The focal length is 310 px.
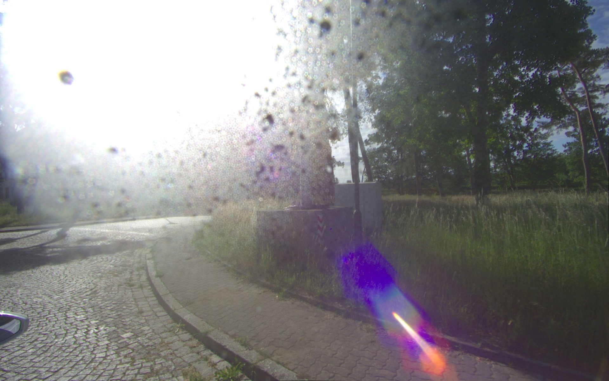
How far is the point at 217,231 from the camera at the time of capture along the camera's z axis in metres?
8.79

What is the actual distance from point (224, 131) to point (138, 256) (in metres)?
45.2

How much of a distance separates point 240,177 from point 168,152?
14.9 metres

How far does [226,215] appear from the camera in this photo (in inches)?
384

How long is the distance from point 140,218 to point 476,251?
74.4 ft

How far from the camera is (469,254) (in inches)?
189

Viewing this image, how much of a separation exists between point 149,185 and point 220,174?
421 inches

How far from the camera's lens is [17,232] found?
14.3 metres

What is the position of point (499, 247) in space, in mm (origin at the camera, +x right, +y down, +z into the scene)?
(2666, 675, 4275)

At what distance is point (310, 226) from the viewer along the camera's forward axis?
5.32m

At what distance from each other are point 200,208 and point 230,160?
24.1m

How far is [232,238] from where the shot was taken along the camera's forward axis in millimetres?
7604

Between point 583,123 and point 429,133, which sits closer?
point 429,133

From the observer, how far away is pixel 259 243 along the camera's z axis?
18.9 ft

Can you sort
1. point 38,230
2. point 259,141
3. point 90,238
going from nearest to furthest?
point 90,238, point 38,230, point 259,141

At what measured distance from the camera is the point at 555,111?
14.3 metres

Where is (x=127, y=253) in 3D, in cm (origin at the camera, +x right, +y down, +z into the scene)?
(-511, 159, 895)

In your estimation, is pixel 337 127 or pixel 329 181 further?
pixel 329 181

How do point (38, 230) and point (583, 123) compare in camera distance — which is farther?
point (583, 123)

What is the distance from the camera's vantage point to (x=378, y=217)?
7539 millimetres

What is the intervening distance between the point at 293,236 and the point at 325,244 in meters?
0.61

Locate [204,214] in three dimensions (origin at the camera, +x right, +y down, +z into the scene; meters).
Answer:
(-8.28, 1.40, 25.56)

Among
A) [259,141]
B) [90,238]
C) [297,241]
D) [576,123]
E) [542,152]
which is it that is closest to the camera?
[297,241]
